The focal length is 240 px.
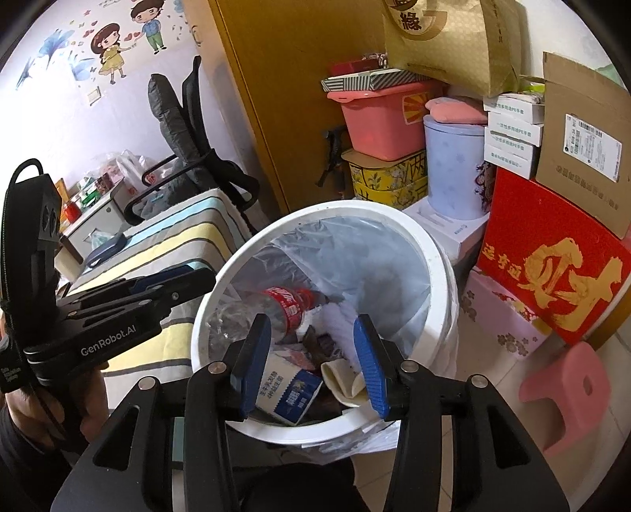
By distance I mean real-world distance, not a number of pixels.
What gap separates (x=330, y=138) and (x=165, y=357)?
2.274ft

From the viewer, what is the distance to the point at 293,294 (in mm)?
282

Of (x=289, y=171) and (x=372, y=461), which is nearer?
(x=372, y=461)

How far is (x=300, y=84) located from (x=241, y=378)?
0.71m

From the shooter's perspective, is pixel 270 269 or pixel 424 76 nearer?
pixel 270 269

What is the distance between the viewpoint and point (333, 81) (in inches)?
19.88

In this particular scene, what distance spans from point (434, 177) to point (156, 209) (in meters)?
0.84

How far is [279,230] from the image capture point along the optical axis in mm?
288

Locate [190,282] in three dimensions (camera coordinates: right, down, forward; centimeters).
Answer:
(-7.9, 1.5, 14.8)

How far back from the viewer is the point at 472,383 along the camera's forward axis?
60mm

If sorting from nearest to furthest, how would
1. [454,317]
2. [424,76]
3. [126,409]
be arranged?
[126,409], [454,317], [424,76]

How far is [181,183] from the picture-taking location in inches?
22.95

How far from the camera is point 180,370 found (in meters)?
0.19

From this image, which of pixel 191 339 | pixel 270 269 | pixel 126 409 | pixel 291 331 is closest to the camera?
pixel 126 409

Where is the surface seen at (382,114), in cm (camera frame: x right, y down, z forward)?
(17.9, -35.5, 49.1)

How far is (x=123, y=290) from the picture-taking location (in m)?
0.15

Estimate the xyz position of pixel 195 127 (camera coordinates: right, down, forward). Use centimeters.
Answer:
(-30.3, -35.6, 52.3)

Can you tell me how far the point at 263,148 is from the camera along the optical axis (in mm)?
633

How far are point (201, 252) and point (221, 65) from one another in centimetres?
60.2

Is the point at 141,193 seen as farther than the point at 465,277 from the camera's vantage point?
No

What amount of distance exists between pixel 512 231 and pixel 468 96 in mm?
368

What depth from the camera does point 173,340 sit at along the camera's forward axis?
0.21m
